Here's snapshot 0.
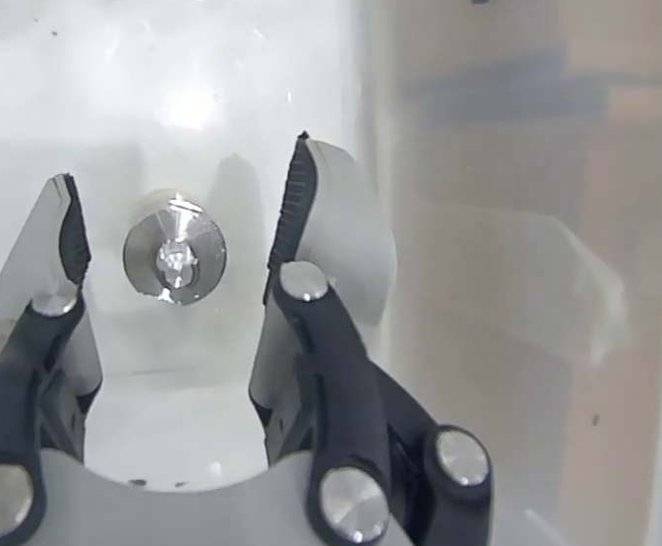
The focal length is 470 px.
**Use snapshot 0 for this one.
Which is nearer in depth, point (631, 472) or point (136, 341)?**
point (631, 472)

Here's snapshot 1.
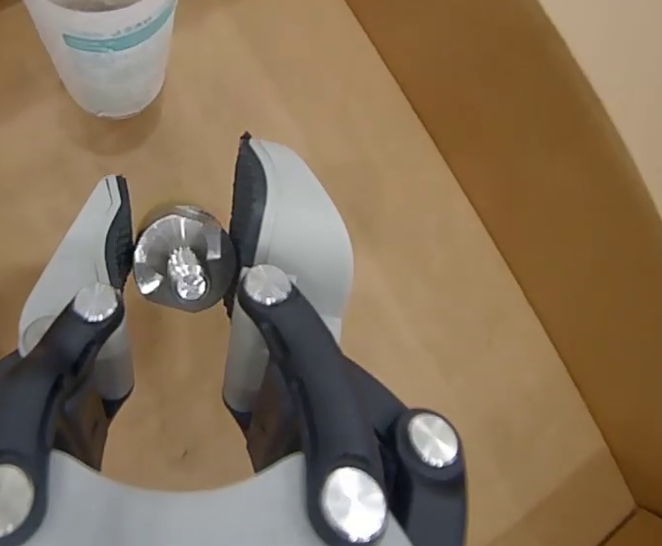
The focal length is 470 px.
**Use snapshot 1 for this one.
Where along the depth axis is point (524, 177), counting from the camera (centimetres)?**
about 18.1 centimetres

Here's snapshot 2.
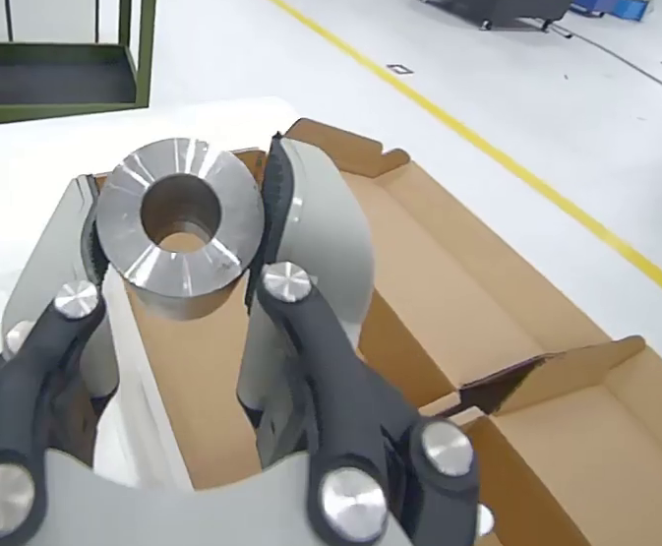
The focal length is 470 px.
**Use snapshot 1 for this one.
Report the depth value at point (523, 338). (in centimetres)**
about 22.0 centimetres

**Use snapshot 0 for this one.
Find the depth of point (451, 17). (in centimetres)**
about 12.3 centimetres

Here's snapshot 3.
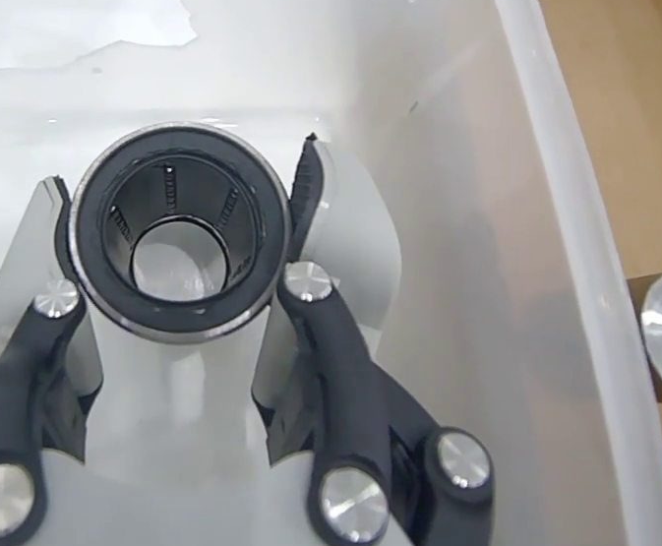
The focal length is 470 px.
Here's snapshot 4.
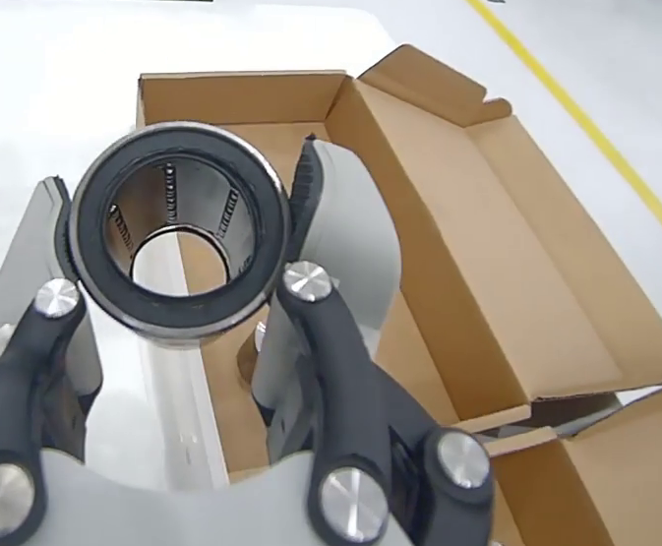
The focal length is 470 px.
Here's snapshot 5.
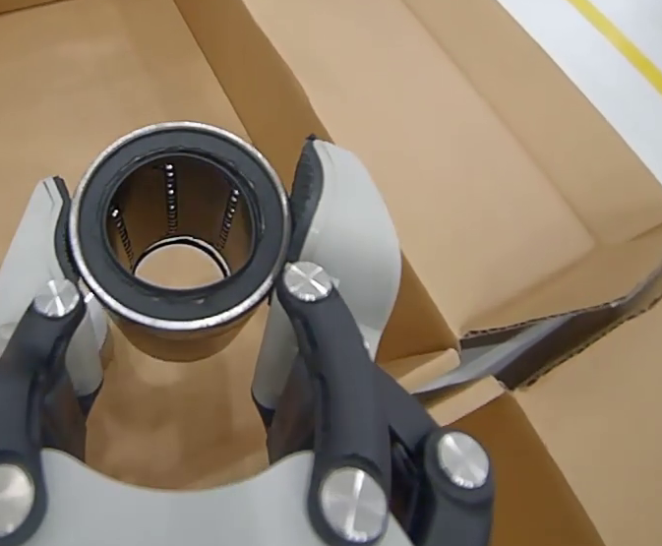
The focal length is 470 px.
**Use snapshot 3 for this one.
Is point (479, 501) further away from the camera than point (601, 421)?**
no

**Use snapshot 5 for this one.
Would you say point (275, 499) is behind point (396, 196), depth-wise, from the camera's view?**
no

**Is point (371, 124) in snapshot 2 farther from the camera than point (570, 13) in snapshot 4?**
no

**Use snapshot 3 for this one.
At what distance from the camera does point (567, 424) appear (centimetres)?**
about 10.7 centimetres

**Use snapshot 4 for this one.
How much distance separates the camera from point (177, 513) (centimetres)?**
about 6.0 centimetres

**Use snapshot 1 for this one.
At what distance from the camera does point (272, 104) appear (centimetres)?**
about 17.9 centimetres

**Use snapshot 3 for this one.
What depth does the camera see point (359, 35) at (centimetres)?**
about 14.7 centimetres

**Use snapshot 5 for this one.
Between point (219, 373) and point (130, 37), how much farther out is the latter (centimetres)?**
about 3.9 centimetres

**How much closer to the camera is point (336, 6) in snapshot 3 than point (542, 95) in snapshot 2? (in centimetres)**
230.9 centimetres

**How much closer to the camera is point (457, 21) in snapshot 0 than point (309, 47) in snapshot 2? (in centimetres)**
215.9 centimetres

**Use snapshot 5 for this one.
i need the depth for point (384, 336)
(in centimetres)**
about 25.2 centimetres

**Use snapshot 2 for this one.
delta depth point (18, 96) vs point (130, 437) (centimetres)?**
about 49.5 centimetres

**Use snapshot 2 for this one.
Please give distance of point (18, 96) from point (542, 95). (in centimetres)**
about 237.4 centimetres

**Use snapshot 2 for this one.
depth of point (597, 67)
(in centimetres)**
about 291.3 centimetres

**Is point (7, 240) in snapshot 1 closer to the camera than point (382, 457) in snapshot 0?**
no

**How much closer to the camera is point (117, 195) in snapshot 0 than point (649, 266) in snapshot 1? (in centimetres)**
2.7 centimetres

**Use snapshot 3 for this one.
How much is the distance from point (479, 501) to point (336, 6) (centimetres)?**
about 12.3 centimetres

